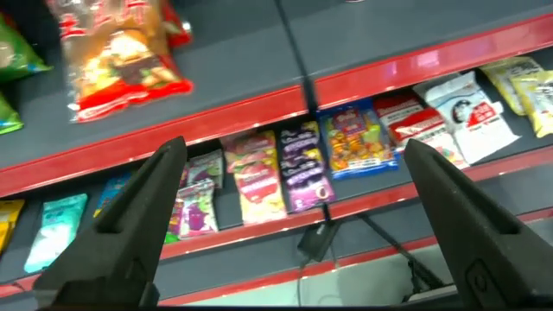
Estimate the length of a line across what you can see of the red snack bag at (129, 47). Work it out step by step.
Physical span: about 14.4 cm
Edges: (67, 61), (166, 40)
Apparent span = sqrt((166 - 67)^2 + (61 - 40)^2) = 101 px
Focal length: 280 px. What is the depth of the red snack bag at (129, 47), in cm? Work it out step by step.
Distance = focal length * physical span / apparent span = 280 * 14.4 / 101 = 39.9 cm
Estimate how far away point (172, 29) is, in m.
0.46
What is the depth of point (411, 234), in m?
1.01
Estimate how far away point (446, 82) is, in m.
0.75
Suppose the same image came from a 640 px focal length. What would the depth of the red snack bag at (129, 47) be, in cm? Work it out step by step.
Distance = focal length * physical span / apparent span = 640 * 14.4 / 101 = 91.2 cm
